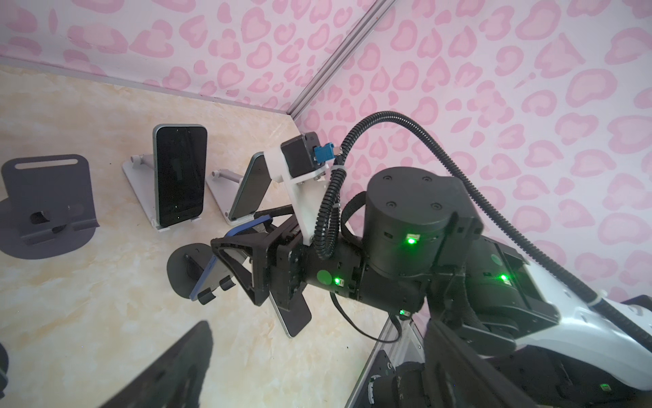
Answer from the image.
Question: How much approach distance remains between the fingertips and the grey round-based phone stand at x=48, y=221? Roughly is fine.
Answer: 14 cm in the pointing direction.

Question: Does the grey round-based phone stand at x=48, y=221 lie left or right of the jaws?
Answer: The answer is left.

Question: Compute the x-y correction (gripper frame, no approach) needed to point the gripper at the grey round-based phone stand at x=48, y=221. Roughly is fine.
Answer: The gripper should go 29 cm to the left and 4 cm down.

